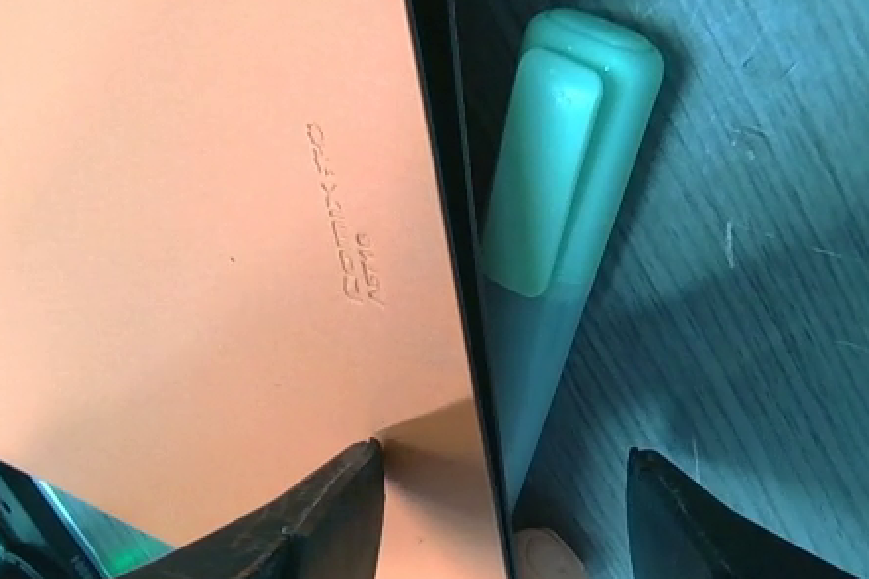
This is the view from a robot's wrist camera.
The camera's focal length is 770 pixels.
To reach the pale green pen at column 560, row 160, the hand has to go right.
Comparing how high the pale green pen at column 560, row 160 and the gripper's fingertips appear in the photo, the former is higher.
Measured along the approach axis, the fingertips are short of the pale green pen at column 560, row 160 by 2.3 cm.
